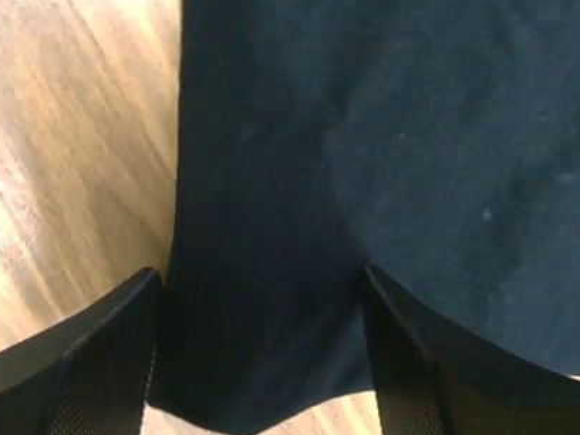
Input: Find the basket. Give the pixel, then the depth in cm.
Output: I can't see the basket here.
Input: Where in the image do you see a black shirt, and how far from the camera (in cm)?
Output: (461,74), 15.5cm
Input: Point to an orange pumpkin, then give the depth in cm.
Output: I don't see the orange pumpkin anywhere in the frame.
